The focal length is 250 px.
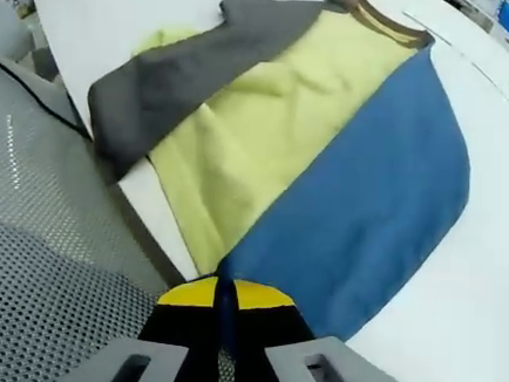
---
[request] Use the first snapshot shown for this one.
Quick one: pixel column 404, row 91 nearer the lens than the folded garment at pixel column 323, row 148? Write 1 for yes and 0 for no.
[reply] 0
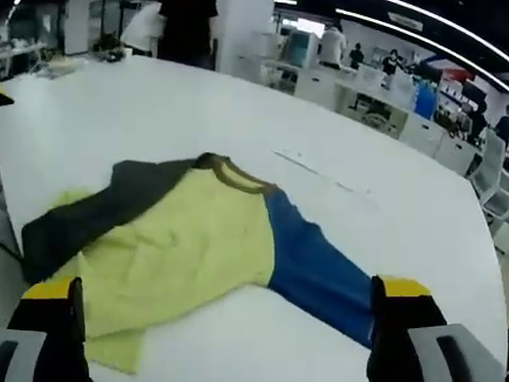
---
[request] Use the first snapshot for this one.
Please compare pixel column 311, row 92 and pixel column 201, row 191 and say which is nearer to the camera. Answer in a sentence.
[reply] Pixel column 201, row 191 is closer to the camera.
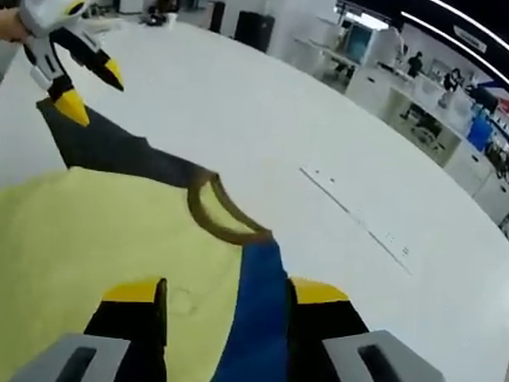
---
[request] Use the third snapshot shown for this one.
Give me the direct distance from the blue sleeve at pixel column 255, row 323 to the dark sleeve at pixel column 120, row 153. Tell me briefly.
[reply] About 320 millimetres apart.
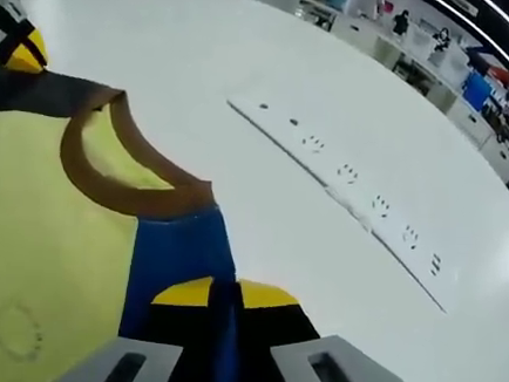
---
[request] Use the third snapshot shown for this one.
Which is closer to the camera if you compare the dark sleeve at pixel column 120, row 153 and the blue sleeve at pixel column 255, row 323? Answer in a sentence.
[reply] It looks like the blue sleeve is nearer.
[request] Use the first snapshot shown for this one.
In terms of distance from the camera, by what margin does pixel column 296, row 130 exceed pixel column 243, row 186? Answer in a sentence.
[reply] It's 45 millimetres deeper.
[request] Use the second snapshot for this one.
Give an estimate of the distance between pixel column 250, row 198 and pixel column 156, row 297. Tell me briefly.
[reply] Estimated: 244 millimetres.
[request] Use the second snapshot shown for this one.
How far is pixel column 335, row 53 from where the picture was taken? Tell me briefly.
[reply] Close to 3740 millimetres.
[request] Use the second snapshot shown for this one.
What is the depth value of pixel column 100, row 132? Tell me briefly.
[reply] 536 millimetres, roughly.
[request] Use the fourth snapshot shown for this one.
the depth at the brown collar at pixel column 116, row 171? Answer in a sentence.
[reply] The camera is 144 millimetres from the brown collar at pixel column 116, row 171.
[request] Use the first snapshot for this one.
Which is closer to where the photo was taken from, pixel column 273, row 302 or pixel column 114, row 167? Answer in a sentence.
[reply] That's pixel column 273, row 302.
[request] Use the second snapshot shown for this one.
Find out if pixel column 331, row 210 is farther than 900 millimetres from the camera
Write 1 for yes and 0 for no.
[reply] 0
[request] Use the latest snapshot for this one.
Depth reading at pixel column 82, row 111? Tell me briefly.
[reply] Close to 166 millimetres.
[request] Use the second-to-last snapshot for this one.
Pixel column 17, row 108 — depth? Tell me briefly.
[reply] 361 millimetres from the camera.
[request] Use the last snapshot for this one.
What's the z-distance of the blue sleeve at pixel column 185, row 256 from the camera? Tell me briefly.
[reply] About 127 millimetres from the camera.
